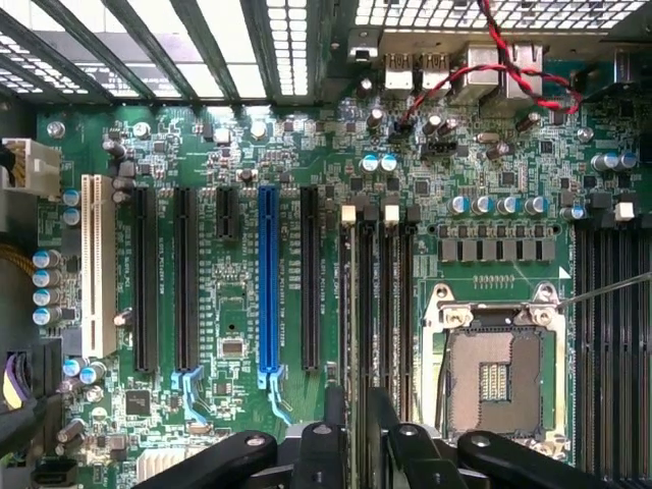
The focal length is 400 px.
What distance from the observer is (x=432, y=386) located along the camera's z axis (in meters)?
0.206

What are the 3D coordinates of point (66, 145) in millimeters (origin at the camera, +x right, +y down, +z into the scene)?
(-129, -52, 199)

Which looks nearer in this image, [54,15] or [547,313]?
[54,15]

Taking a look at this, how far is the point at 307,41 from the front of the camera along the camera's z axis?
0.463 ft

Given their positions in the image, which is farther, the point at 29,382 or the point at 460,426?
the point at 460,426

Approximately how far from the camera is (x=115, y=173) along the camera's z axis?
199 mm

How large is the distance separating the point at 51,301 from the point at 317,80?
164mm

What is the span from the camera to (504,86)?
0.589ft

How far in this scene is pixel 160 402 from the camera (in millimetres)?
201

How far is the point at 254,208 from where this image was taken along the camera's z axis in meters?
0.204

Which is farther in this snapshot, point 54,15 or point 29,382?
point 29,382

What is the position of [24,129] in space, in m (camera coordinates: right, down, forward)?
(-0.148, -0.059, 0.195)

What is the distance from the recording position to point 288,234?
20.4 centimetres

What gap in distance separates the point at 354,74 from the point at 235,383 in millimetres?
168

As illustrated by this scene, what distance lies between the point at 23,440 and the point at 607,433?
0.269 m

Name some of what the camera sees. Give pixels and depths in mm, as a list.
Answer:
- processor socket [494, 372]: 207 mm

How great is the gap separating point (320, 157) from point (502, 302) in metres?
0.121

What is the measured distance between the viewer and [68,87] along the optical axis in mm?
179
